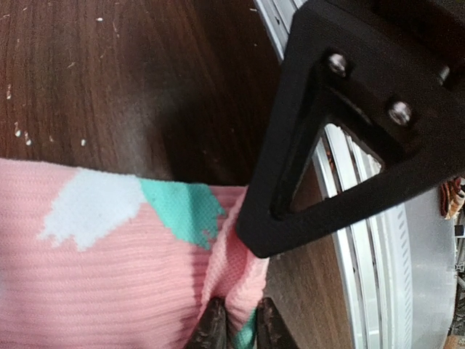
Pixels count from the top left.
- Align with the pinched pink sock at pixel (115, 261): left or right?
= left
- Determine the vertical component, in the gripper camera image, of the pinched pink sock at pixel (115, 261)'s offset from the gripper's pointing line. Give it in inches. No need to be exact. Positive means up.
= 1
